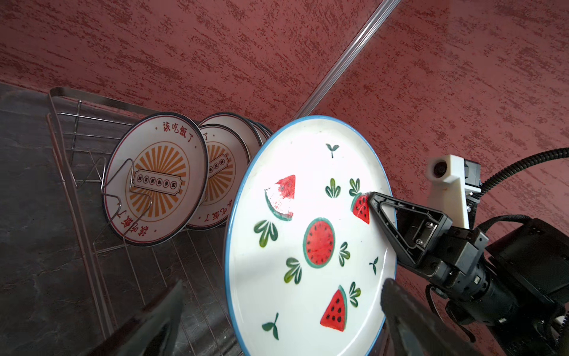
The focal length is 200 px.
If one arm comes in from the left edge of the photo and another from the right, which arm is farther from the plate @ 163,142, left or right?
Answer: Right.
Which side of the plate @ 163,142 do I nudge, left or right, so it ends up closer to the middle of the image?
Answer: Left.
